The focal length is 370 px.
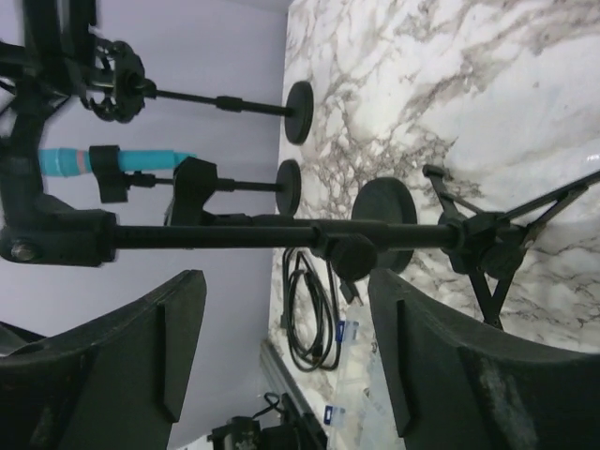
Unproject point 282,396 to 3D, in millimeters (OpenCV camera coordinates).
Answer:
(-38, 327, 708)

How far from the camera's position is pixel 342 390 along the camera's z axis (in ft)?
1.459

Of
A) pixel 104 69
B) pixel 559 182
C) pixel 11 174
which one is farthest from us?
pixel 104 69

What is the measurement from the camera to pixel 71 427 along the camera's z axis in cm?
6.2

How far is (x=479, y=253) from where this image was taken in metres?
0.207

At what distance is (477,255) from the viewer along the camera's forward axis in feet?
0.685

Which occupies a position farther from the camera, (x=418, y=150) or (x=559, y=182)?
(x=418, y=150)

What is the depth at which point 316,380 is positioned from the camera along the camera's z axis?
1.898 ft

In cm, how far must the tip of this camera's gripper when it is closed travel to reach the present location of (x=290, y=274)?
55.6

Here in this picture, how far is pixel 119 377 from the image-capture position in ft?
0.246

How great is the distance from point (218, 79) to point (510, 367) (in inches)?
31.93

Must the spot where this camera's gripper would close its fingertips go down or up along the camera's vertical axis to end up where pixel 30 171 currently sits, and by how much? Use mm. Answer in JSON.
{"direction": "up", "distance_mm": 42}

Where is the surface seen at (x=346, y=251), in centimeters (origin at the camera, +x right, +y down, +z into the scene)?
(2.0, 1.1, 16.5)

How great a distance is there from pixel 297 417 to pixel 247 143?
1.802ft

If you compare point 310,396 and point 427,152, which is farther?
point 310,396

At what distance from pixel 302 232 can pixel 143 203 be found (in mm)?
658

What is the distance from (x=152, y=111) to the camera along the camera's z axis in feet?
2.389

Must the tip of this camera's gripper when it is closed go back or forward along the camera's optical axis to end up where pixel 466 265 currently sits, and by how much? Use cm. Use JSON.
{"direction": "forward", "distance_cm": 6.3}

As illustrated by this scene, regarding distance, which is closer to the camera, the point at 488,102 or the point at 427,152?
the point at 488,102

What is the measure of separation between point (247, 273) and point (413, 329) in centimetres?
77.4

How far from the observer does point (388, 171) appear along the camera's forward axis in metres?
0.400

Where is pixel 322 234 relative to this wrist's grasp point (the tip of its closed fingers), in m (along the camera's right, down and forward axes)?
(0.015, -0.016, 0.027)

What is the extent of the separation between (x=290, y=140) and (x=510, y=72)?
0.440 meters

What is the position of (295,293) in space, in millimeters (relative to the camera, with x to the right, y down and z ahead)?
(-12, 122, 673)

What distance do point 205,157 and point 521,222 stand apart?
0.650m

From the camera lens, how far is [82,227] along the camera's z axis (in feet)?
0.465

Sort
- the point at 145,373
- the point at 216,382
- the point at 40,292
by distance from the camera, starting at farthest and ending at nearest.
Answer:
the point at 216,382 → the point at 40,292 → the point at 145,373
